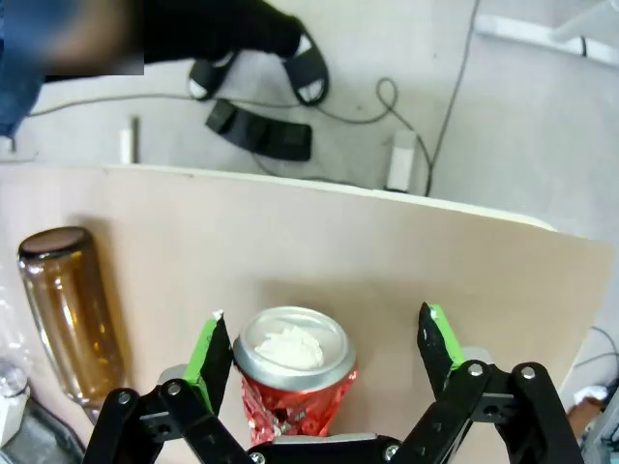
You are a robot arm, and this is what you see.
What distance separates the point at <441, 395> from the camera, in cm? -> Close to 8 cm.
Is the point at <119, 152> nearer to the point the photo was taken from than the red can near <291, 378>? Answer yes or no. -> No
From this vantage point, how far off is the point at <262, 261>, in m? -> Looks like 0.17 m.
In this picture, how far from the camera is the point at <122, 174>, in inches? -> About 7 in.
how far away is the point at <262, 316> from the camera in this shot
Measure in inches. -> About 6 in from the camera.
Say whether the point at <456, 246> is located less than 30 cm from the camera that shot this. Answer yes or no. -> Yes
